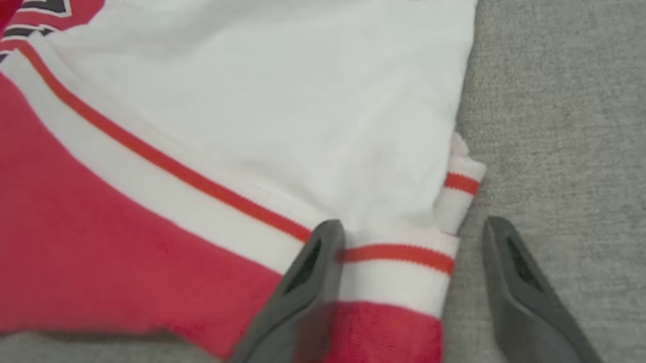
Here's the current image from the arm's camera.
the striped sleeve hem at pixel column 398, row 265 distance from lens: 9.2 centimeters
the cloth at pixel column 60, row 175 distance from lens: 13.8 centimeters
the spot at pixel column 472, row 313 distance from lens: 8.7 centimeters
the spot at pixel column 470, row 346 distance from lens: 8.3 centimeters
the spot at pixel column 137, row 266 distance from lens: 11.6 centimeters
the spot at pixel column 442, row 9 distance from lens: 14.5 centimeters
direct distance the cloth at pixel column 60, row 175–the striped sleeve hem at pixel column 398, row 265: 10.2 centimeters
